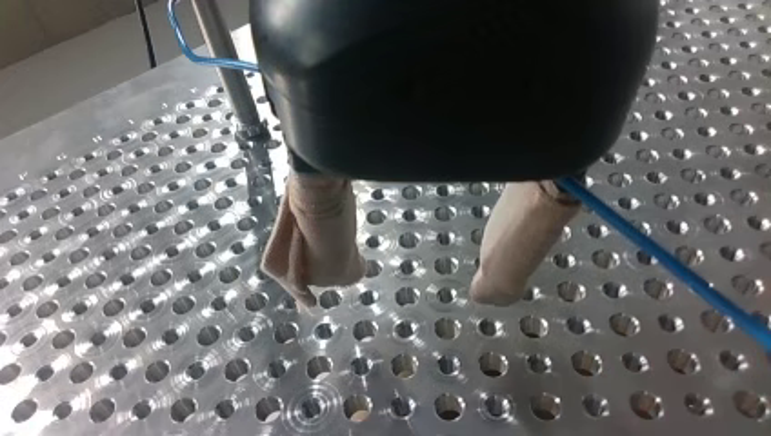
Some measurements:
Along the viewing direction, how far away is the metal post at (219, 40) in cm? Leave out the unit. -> 24.7
